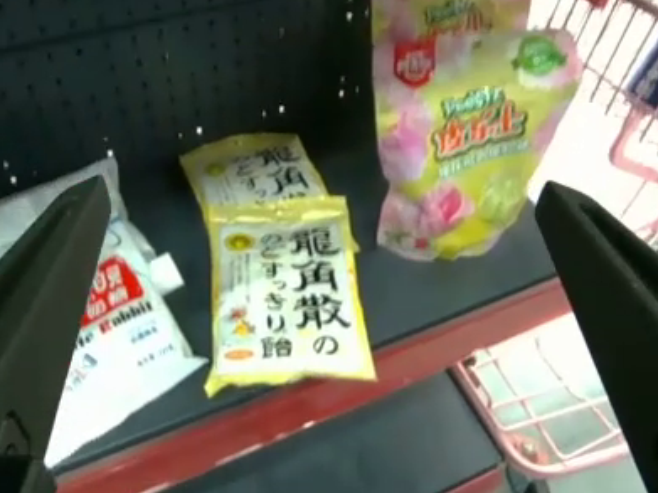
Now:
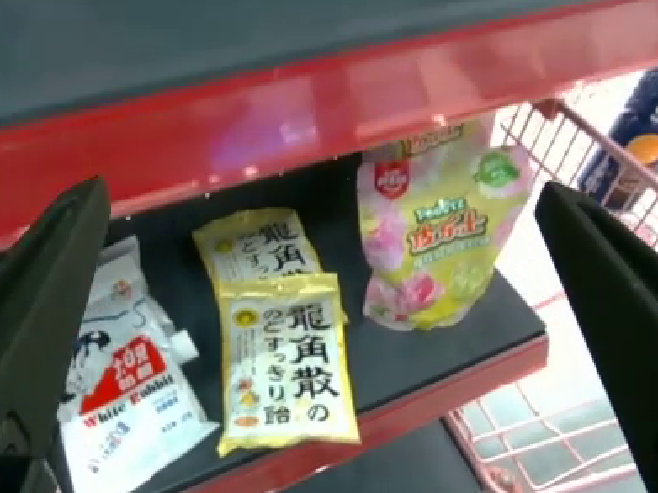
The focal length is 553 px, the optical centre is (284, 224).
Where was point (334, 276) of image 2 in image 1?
[342, 200]
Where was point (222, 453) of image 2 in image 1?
[210, 392]
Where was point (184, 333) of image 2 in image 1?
[166, 258]
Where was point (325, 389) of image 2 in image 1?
[334, 319]
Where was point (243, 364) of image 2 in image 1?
[235, 291]
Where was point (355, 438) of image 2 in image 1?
[370, 374]
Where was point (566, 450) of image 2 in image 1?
[594, 416]
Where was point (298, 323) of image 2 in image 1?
[301, 248]
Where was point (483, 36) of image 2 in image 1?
out of view
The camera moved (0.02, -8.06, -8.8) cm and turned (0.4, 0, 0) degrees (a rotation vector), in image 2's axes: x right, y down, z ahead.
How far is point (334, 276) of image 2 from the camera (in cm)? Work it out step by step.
Same point in image 1: (342, 200)
Lens distortion: small
Corrected for the turn = (342, 200) rotated by (-0.4, 0, 0) degrees = (342, 204)
Shift in y = 204 - 276 = -72 px
Pixels from centre = 204 - 224 = -20 px
Depth = (focal length * move down - pixels from centre * move ahead) / shift = (553 * (-8.06) - (-20) * (-8.8)) / (-72) = (-4457.18 - 176) / (-72) = -4633.18 / (-72) = 64.3 cm
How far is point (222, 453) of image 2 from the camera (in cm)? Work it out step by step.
Same point in image 1: (210, 392)
Lens distortion: small
Corrected for the turn = (210, 392) rotated by (-0.4, 0, 0) degrees = (210, 396)
Shift in y = 396 - 453 = -57 px
Pixels from centre = 396 - 224 = 172 px
Depth = (focal length * move down - pixels from centre * move ahead) / shift = (553 * (-8.06) - 172 * (-8.8)) / (-57) = (-4457.18 - (-1513.6)) / (-57) = -2943.58 / (-57) = 51.6 cm
